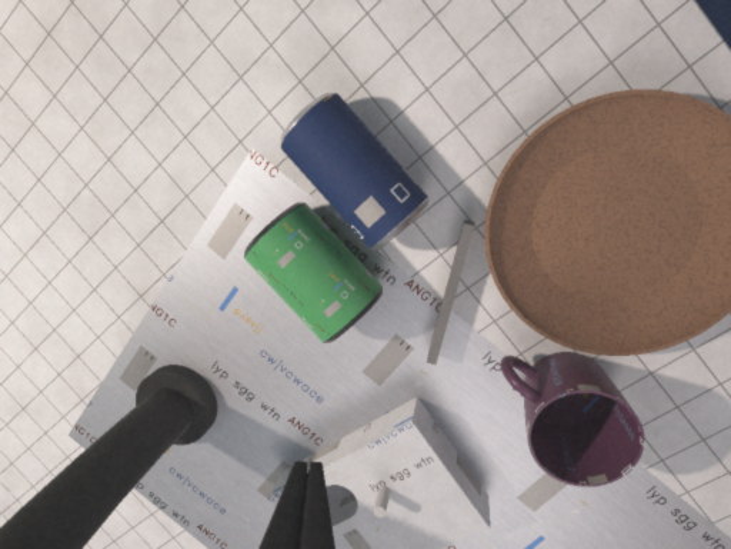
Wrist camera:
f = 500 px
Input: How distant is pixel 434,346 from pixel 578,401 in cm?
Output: Approx. 14.6 centimetres
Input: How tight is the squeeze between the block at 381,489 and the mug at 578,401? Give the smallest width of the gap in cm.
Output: Approx. 8.4 centimetres
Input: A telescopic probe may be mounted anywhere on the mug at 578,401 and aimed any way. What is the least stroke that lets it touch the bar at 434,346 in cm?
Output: Approx. 5.4 centimetres
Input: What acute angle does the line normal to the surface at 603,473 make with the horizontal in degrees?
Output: Approx. 2°
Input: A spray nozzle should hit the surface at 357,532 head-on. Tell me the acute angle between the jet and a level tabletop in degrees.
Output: Approx. 90°
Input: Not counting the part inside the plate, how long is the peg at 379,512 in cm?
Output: Approx. 2.9 centimetres
